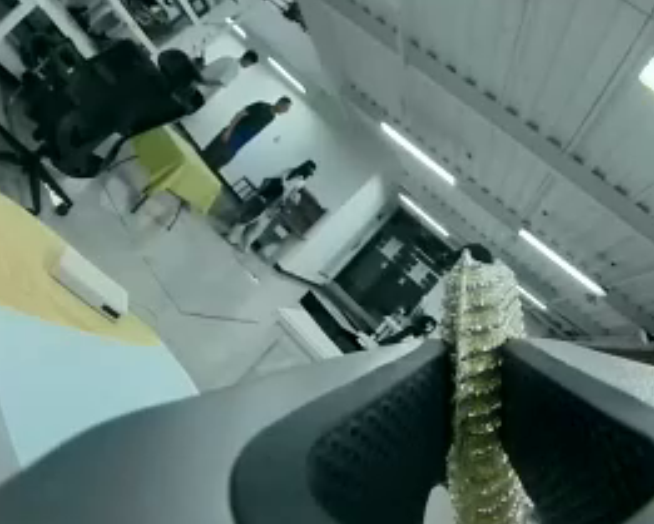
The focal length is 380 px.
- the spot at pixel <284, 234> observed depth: 6.48 m
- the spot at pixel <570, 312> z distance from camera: 5.41 m
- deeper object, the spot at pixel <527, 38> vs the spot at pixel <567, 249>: the spot at pixel <567, 249>
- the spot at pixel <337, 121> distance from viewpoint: 6.30 m
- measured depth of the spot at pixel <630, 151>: 2.09 m
